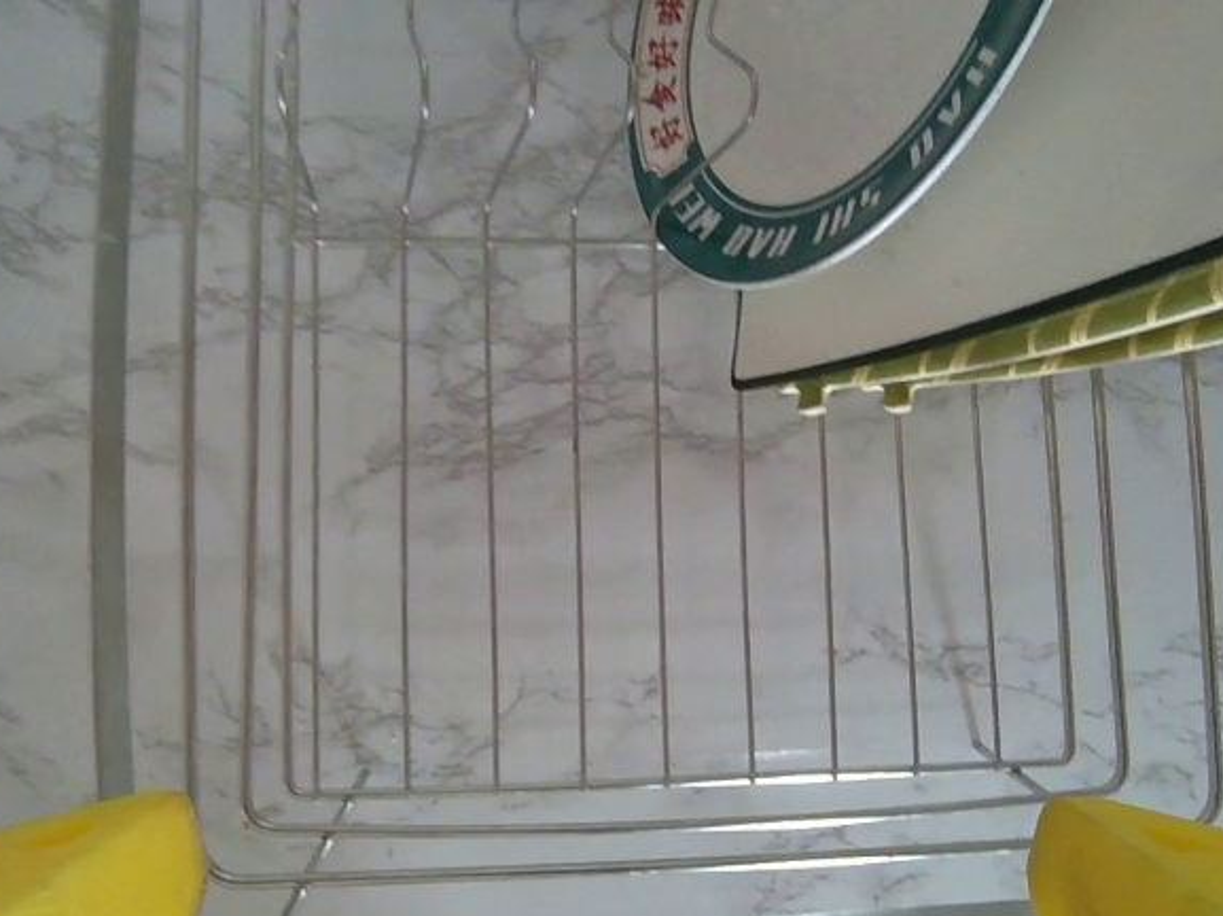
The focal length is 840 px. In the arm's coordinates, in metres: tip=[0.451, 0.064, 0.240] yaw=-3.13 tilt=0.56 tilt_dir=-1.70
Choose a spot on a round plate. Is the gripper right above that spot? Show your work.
Round plate: at (874, 85)
Where the gripper would land: (569, 685)
Gap right in the picture ≈ 0.081 m
Gap up in the picture ≈ 0.172 m
Picture right, in the arm's axes = (cos(yaw), sin(yaw)) = (cos(-3.13), sin(-3.13)) = (-1.000, -0.012)
Picture up, in the arm's axes = (-sin(yaw), cos(yaw)) = (0.012, -1.000)
Move = gap right * picture right + gap up * picture up = 0.081 * (-1.000, -0.012) + 0.172 * (0.012, -1.000) = (-0.079, -0.173) m
New position = tip + move = (0.451, 0.064) + (-0.079, -0.173) = (0.372, -0.109) m
Distance to move = sqrt((-0.079)^2 + (-0.173)^2) = 0.190 m
Lined up (within 0.02 m)? 0.190 >= 0.02, so no
